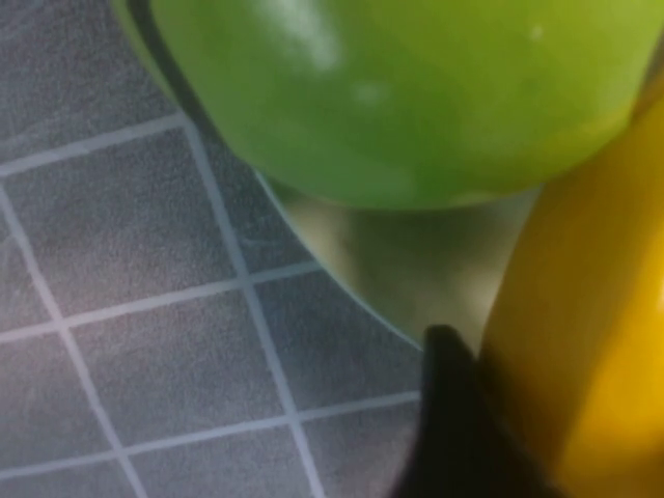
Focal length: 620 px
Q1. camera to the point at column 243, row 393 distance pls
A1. Around 178 millimeters.

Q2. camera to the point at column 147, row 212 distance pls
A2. Around 163 millimeters.

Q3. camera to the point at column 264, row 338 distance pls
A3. Around 172 millimeters.

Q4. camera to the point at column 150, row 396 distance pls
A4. Around 182 millimeters.

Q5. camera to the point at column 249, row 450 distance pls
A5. Around 183 millimeters.

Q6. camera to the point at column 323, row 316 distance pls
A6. Around 168 millimeters.

